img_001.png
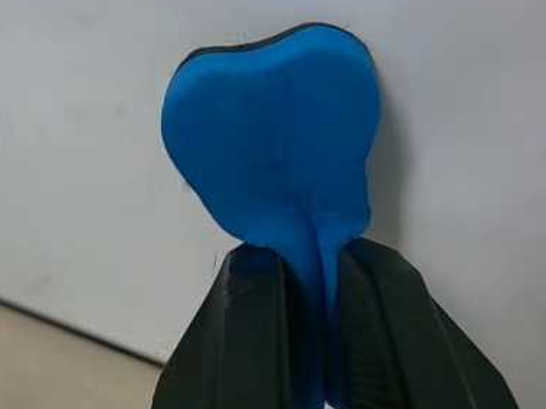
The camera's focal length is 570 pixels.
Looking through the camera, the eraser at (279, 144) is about 8.9cm away.
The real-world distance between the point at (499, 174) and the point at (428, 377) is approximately 4.9cm.
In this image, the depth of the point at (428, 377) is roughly 6.6cm.
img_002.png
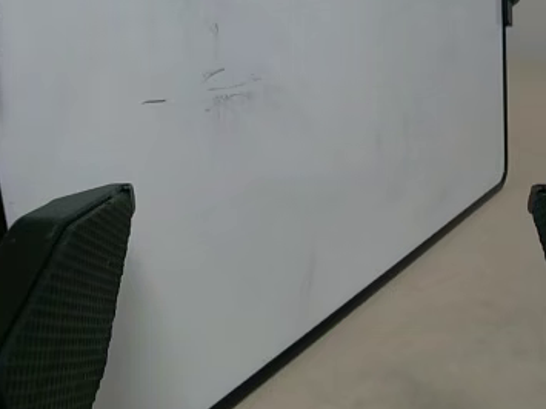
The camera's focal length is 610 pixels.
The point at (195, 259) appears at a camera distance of 14.8cm.
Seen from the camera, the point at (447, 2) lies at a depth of 24.6cm.
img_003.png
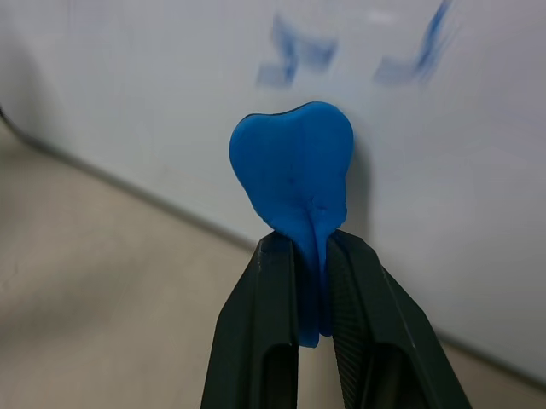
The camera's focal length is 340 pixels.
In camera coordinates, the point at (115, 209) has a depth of 16.5cm.
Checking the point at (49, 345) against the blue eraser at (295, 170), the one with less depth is the blue eraser at (295, 170).
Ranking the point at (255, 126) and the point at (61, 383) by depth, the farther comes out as the point at (61, 383).
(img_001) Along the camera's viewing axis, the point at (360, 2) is 8.9cm out.
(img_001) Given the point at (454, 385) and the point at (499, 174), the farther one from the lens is the point at (499, 174).
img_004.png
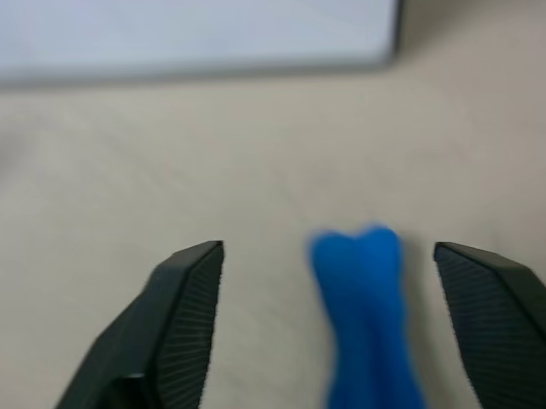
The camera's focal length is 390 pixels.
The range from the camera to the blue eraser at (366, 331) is 15.1cm.
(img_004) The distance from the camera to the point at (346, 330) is 15.3cm.
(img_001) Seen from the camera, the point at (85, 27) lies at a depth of 10.4cm.
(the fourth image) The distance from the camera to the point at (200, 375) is 7.8cm.
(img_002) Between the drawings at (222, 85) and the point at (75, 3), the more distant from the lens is the drawings at (222, 85).
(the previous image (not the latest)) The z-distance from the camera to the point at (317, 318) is 9.1cm.
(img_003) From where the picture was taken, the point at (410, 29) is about 8.2cm away.
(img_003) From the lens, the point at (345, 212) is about 9.4cm away.
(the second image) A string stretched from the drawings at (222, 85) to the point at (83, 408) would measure 8.9cm.
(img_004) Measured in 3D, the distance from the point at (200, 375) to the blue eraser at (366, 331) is 9.0cm.
